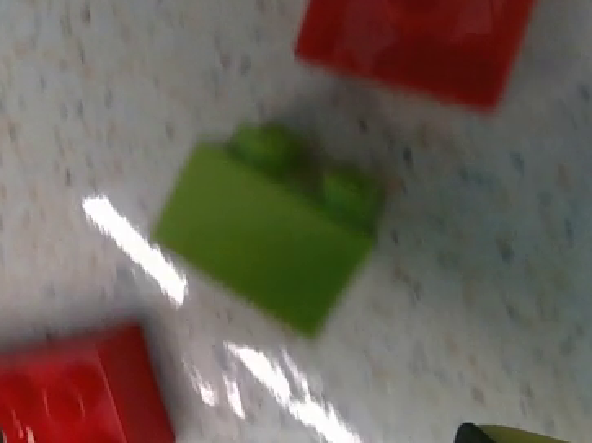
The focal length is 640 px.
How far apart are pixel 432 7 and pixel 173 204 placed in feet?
0.161

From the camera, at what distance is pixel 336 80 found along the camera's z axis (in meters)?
0.123

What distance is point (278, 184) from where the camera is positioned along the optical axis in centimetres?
9.7

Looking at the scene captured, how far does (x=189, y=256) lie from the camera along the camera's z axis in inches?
3.96

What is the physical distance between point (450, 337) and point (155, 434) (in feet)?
0.212

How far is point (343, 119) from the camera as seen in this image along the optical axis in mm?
124

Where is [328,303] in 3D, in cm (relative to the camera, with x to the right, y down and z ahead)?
(0.5, 1.2, 9.8)

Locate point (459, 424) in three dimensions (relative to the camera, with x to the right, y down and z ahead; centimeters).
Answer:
(3.2, 4.0, 13.1)

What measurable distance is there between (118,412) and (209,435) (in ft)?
0.084

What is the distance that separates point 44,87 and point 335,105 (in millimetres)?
63

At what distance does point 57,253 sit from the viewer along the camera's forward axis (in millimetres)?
139

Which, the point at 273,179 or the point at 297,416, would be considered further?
the point at 297,416

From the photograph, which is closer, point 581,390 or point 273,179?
point 273,179

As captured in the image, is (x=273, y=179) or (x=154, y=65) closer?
(x=273, y=179)

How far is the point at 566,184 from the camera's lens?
0.393ft

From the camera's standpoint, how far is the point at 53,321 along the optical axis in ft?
0.469

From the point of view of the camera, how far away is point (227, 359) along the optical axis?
0.137 metres

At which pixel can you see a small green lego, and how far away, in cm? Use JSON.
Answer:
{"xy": [265, 230], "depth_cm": 9.8}
